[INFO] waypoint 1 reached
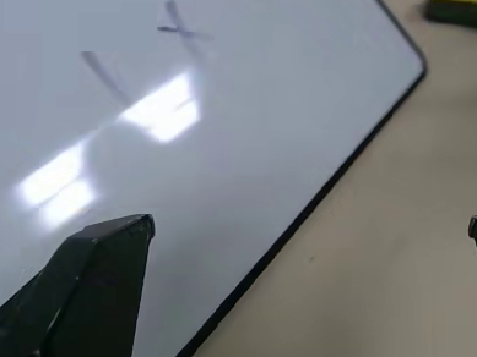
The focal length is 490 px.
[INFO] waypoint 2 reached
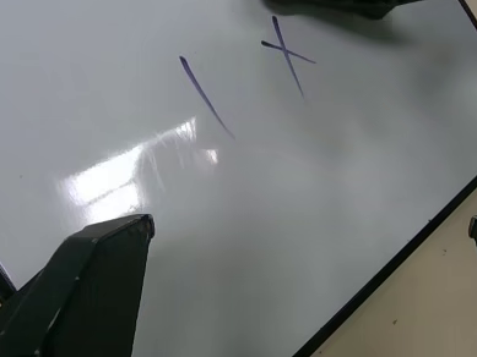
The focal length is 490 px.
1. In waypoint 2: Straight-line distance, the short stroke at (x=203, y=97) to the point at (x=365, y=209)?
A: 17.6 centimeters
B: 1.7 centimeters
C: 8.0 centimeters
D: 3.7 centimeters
C
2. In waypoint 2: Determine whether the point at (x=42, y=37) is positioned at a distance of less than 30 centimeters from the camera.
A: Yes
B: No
A
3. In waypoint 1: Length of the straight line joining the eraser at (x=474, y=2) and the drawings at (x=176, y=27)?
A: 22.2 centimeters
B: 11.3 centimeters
A
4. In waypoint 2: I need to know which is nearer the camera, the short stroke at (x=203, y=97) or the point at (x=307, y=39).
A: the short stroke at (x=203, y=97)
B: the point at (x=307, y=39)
A
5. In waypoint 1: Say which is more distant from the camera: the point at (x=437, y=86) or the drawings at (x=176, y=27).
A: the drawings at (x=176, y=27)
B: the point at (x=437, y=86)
B
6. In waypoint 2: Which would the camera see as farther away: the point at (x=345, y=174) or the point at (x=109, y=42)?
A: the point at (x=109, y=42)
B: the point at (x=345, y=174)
B
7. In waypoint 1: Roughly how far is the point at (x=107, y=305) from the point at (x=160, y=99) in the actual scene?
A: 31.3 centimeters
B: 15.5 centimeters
B
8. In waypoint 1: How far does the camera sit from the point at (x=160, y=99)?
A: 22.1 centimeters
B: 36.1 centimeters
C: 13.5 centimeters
A
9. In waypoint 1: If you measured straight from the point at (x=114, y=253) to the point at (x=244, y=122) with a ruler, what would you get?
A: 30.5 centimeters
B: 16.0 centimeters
B
